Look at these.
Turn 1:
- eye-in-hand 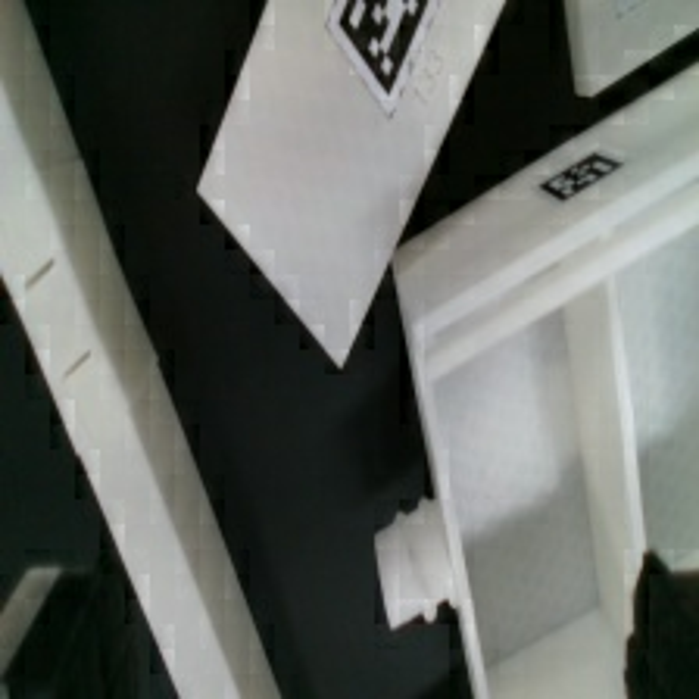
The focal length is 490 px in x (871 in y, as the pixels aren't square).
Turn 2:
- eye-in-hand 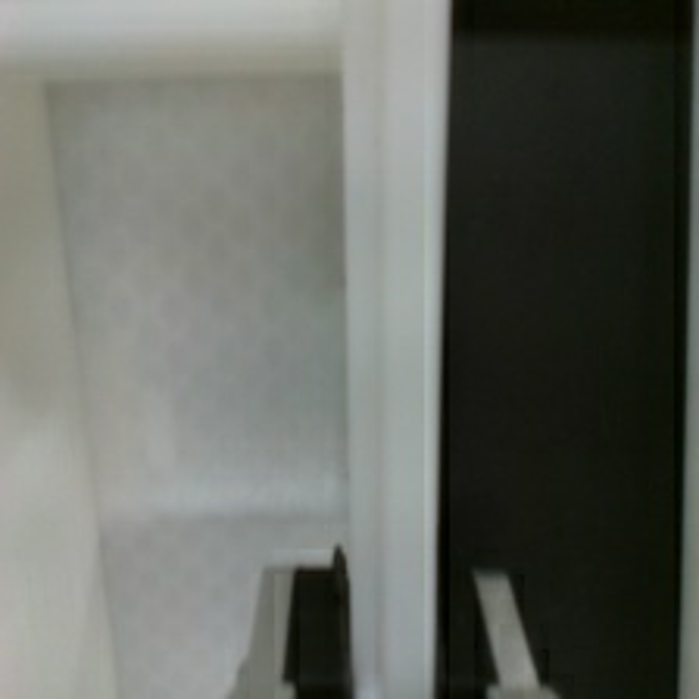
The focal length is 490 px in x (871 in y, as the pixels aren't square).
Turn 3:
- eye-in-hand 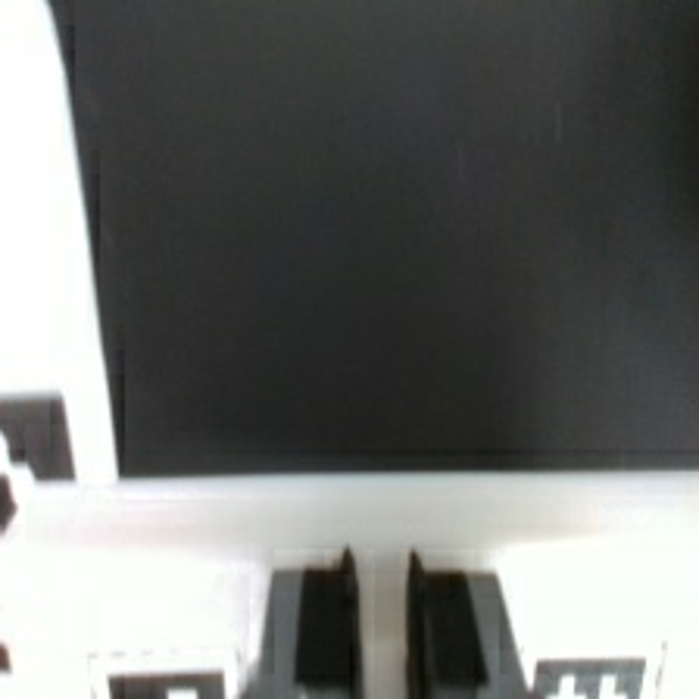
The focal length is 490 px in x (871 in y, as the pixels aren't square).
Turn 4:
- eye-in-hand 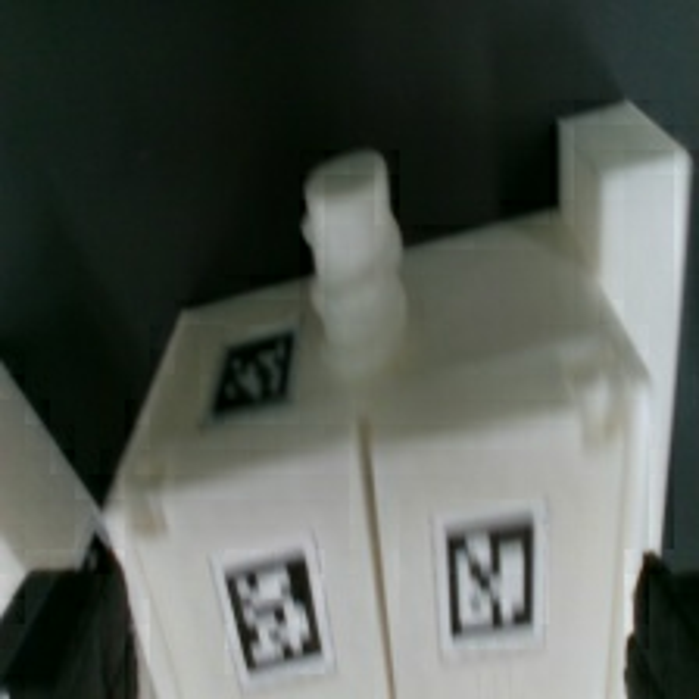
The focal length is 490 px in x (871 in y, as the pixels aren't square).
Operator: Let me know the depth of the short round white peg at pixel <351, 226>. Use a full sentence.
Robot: The camera is 113 millimetres from the short round white peg at pixel <351, 226>.
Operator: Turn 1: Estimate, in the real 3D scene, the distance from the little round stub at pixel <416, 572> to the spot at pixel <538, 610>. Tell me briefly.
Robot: Looks like 79 millimetres.
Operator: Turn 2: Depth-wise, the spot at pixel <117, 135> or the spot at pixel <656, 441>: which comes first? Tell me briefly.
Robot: The spot at pixel <117, 135> is nearer.
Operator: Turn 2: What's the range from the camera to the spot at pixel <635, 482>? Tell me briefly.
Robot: I'd estimate 157 millimetres.
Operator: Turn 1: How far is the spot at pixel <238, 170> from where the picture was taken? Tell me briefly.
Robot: About 158 millimetres from the camera.
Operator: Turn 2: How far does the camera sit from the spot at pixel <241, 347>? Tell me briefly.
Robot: 137 millimetres.
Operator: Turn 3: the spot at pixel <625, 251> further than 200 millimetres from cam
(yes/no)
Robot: No.
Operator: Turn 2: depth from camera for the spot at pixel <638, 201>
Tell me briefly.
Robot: It's 155 millimetres away.
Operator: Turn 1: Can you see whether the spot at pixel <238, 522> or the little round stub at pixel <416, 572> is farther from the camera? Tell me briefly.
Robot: The spot at pixel <238, 522>.
